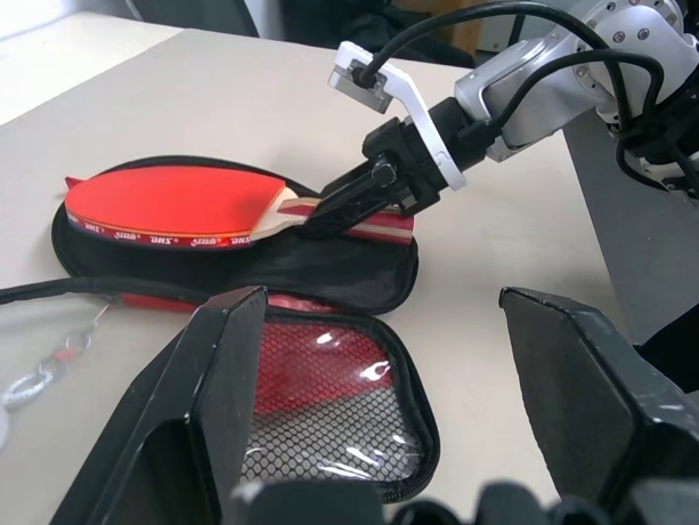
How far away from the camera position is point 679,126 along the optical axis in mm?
248

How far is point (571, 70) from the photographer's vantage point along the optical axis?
0.816ft

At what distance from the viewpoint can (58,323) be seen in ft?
0.924

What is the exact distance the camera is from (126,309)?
29.1cm

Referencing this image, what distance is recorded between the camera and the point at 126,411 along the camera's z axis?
0.204ft

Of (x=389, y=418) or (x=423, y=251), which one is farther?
(x=423, y=251)

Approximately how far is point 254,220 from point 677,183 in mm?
277

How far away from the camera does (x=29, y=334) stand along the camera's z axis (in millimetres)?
275

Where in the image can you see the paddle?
(171,204)

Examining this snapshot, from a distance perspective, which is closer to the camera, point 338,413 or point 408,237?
point 338,413

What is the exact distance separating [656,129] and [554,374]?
248 mm

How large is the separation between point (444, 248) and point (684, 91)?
0.180 metres

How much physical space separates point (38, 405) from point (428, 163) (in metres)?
0.264

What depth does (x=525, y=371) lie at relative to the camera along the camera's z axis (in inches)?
3.65

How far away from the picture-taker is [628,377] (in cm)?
6.3

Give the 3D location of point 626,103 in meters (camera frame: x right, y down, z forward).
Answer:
(0.157, -0.090, 0.247)

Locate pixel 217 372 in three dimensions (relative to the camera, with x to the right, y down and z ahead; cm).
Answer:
(-2.0, 1.7, 6.7)
